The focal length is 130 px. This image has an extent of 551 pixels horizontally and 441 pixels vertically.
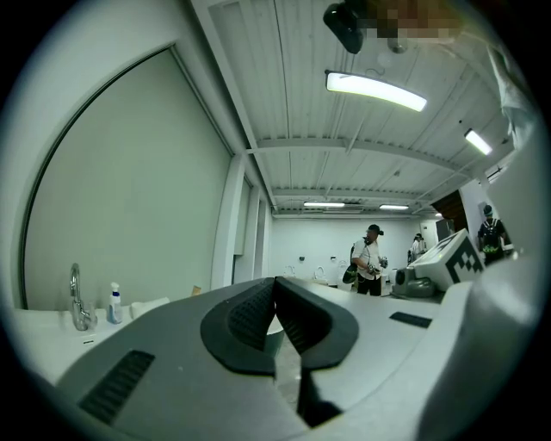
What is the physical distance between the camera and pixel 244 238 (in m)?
2.243

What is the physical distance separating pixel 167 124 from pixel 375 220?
5184mm

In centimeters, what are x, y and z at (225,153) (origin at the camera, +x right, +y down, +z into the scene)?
(-63.1, -85.5, 157.4)

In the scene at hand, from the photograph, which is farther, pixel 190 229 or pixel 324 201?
pixel 324 201

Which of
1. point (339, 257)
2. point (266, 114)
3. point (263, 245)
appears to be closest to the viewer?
point (266, 114)

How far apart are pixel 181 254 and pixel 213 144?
1.178 m

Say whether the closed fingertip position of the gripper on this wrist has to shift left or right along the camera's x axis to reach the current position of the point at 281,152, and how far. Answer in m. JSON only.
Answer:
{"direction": "right", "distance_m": 0.119}

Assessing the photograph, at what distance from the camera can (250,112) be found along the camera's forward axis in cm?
136.6

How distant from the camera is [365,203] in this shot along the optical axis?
11.118ft

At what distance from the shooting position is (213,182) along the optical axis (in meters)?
1.330

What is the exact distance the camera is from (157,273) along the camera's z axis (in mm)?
643

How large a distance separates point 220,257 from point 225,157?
4.182ft

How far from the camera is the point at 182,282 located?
85.4 centimetres

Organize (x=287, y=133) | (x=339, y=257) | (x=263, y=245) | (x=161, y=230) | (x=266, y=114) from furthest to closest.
(x=339, y=257) > (x=263, y=245) > (x=287, y=133) > (x=266, y=114) > (x=161, y=230)

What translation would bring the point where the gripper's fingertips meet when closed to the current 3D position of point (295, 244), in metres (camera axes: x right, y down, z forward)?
(0.674, 0.756, 3.795)

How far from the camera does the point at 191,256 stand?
3.257ft

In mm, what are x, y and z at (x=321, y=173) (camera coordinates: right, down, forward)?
(976, -902, 2478)

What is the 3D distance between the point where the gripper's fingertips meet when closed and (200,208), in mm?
1246

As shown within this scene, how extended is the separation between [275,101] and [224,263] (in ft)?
6.349

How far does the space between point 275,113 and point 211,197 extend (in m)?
1.300

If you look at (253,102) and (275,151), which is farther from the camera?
(275,151)

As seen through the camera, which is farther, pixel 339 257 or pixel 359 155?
pixel 339 257

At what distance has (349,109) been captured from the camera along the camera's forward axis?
1.178 metres

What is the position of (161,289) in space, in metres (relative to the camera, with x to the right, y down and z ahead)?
(-0.752, 0.485, 0.645)

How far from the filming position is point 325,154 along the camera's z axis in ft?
6.559

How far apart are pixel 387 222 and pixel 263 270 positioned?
4.282m

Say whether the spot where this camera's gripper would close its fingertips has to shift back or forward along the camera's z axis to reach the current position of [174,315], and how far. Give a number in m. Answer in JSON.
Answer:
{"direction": "back", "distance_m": 0.059}
